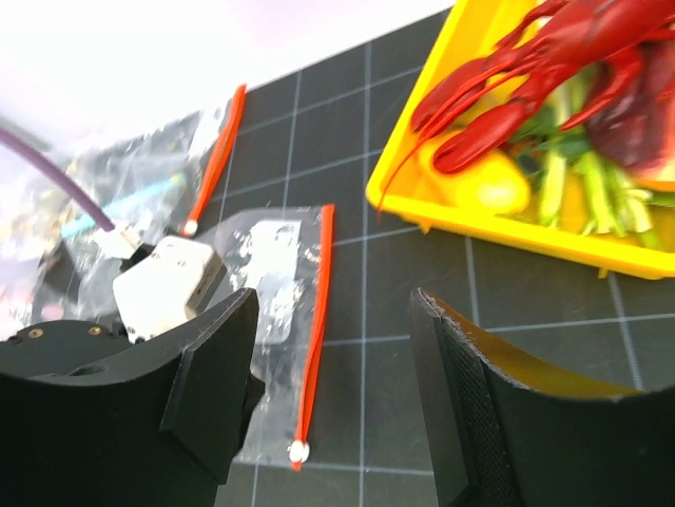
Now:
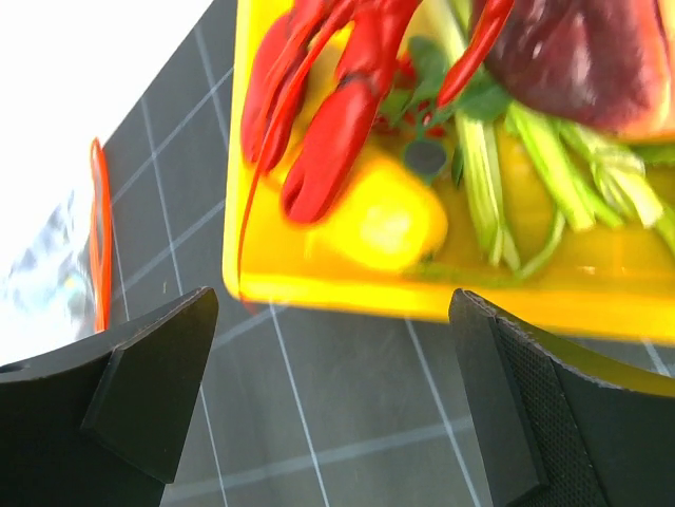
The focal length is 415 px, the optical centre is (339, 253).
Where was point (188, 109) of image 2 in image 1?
[339, 92]
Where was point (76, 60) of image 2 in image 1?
[272, 27]
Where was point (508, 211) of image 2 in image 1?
[561, 212]
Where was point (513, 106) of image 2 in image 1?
[587, 155]
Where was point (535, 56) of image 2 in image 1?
[611, 129]
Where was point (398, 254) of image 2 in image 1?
[496, 206]
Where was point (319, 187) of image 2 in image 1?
[468, 152]
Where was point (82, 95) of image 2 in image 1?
[257, 51]
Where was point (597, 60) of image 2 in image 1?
[644, 140]
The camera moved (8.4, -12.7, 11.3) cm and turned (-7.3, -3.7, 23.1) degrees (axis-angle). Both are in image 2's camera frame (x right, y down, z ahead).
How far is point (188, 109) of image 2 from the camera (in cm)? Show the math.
Same point in image 1: (339, 92)
Lens distortion: small
Without the rotation = (339, 92) rotated by (7.3, 3.7, -23.1) degrees = (288, 38)
Shift in x = 288 − 188 = 100 px
Pixels from centre = 288 − 339 = -51 px
Depth = (focal length × move right − pixels from centre × move ahead) ÷ shift = (415 × 8.4 − (-51) × 11.3) ÷ 100 = (3486 − (-576.3)) ÷ 100 = 4062.3 ÷ 100 = 40.6 cm
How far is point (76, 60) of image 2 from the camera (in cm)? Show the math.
Same point in image 1: (272, 27)
Lens distortion: small
Without the rotation = (272, 27) rotated by (7.3, 3.7, -23.1) degrees = (196, 2)
Shift in x = 196 − 76 = 120 px
Pixels from centre = 196 − 339 = -143 px
Depth = (focal length × move right − pixels from centre × move ahead) ÷ shift = (415 × 8.4 − (-143) × 11.3) ÷ 120 = (3486 − (-1615.9)) ÷ 120 = 5101.9 ÷ 120 = 42.5 cm
